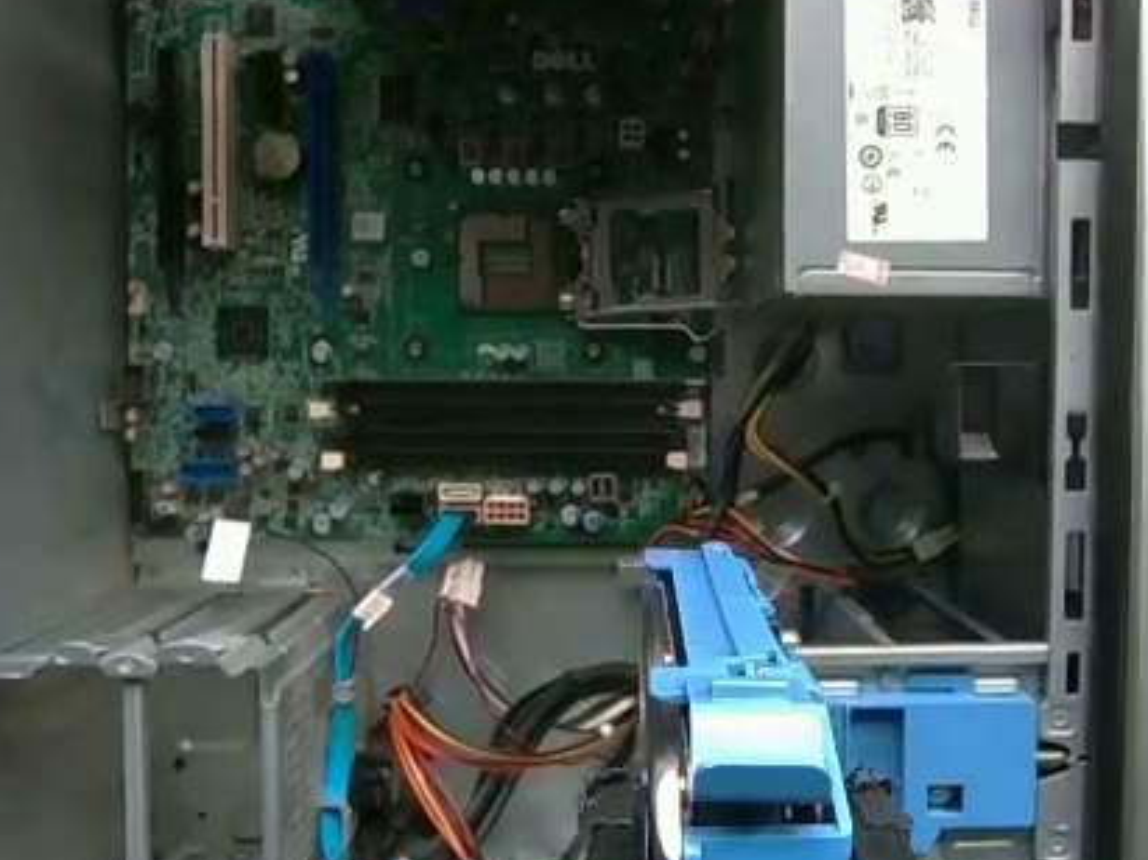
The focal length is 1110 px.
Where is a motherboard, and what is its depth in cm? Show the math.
Pixel: (428, 235)
Edge pixels: (130, 247), (722, 258)
Apparent size = √((722 - 130)² + (258 - 247)²) = 592 px
Actual size ≈ 24.5 cm
Depth = focal length × actual size / apparent size = 1110 × 24.5 / 592 = 45.9 cm
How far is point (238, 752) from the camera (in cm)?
47.9
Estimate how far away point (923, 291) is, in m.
0.330
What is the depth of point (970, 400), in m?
0.337
